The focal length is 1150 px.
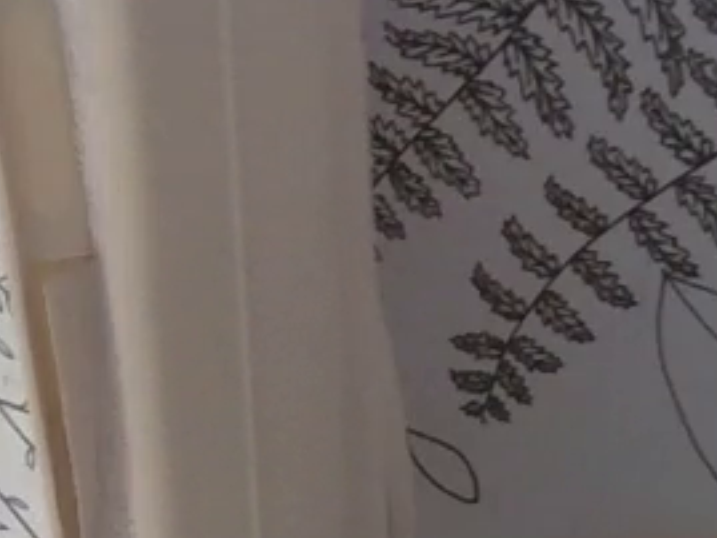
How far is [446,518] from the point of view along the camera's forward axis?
4.32 inches

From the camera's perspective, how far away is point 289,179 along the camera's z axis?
0.049 m

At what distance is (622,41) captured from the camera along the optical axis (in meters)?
0.094

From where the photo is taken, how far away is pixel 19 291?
5.04 inches

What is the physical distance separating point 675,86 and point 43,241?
2.71 inches

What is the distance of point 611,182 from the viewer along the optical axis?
9.7cm

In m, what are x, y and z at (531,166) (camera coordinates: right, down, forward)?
(0.015, -0.009, 0.099)

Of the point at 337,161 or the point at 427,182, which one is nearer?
the point at 337,161

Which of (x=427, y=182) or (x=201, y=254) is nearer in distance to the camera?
(x=201, y=254)

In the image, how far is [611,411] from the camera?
10.1cm

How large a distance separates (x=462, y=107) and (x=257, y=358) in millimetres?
55

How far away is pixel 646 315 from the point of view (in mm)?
98

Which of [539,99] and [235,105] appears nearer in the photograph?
[235,105]

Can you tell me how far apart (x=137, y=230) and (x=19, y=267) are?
0.273ft

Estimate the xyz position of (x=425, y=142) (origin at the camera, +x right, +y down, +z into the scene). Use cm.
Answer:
(0.6, -1.1, 10.3)

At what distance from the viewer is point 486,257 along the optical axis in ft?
0.337

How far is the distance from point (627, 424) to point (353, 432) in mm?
54

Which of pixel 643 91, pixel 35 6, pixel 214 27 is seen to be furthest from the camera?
pixel 35 6

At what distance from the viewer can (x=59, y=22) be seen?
11.6 centimetres

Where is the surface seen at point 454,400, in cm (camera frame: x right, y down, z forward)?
(0.9, 1.2, 10.7)

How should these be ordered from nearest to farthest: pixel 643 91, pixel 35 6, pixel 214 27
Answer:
pixel 214 27 → pixel 643 91 → pixel 35 6
